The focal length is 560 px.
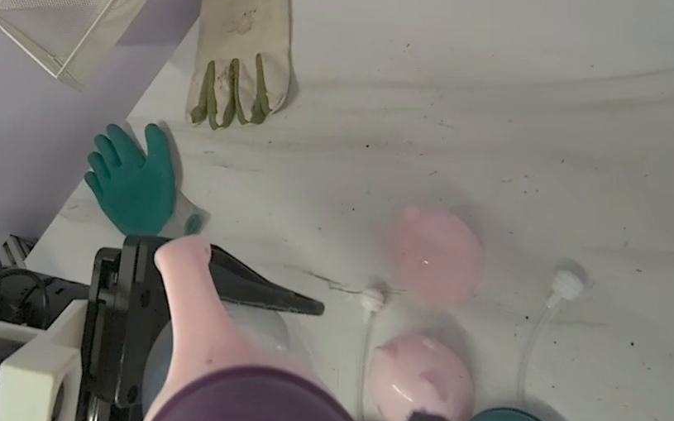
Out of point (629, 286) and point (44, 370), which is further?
point (629, 286)

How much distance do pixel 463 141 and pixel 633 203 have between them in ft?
0.40

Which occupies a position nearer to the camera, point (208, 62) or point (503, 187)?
point (503, 187)

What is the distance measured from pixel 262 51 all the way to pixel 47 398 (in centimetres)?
52.6

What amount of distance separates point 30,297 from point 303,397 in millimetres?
199

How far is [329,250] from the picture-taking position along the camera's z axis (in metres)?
0.54

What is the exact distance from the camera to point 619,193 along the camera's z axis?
47.2cm

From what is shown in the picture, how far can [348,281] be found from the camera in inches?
20.71

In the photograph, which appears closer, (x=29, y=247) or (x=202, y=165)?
(x=202, y=165)

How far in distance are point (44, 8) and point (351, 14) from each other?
1.169ft

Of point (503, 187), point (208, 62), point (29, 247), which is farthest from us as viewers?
point (29, 247)

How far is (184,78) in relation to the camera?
69.7 centimetres

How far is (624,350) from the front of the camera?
443 mm

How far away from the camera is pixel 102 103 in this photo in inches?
28.27

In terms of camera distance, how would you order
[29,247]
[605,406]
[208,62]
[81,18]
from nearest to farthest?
[605,406], [81,18], [208,62], [29,247]

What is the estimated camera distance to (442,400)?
0.43 m

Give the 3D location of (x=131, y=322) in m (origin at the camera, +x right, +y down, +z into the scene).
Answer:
(-0.093, 0.048, 0.244)

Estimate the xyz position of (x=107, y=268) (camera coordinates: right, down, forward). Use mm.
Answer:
(-109, 27, 252)

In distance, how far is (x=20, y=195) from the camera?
693mm

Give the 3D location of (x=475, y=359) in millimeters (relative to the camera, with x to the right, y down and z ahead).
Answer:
(91, 98, 472)

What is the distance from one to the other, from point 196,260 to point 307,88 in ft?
1.44

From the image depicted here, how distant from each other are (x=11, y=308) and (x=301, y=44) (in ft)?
1.48

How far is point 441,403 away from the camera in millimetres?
431
